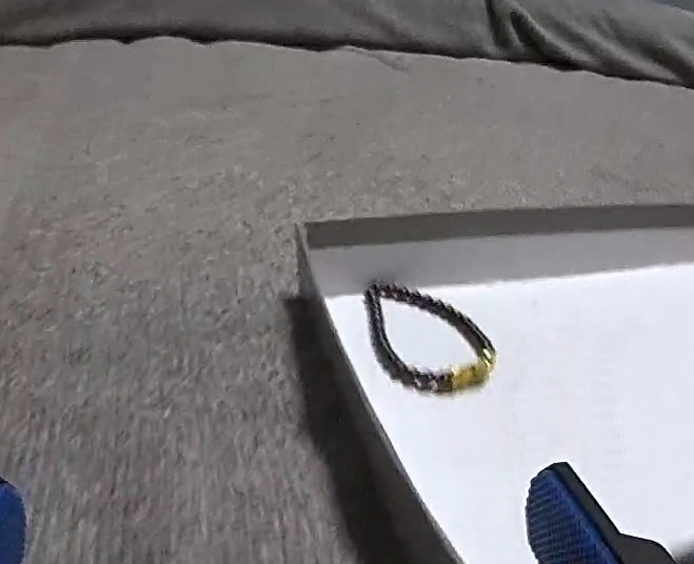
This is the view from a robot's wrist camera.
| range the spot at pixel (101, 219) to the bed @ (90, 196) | 3.2 cm |
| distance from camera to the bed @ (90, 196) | 35.6 cm |
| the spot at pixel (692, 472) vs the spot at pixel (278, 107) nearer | The spot at pixel (692, 472) |
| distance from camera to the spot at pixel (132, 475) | 17.9 cm |
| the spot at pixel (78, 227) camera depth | 32.3 cm |
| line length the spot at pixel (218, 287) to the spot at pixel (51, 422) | 10.4 cm |
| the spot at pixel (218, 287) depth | 28.4 cm |
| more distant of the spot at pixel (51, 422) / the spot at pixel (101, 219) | The spot at pixel (101, 219) |
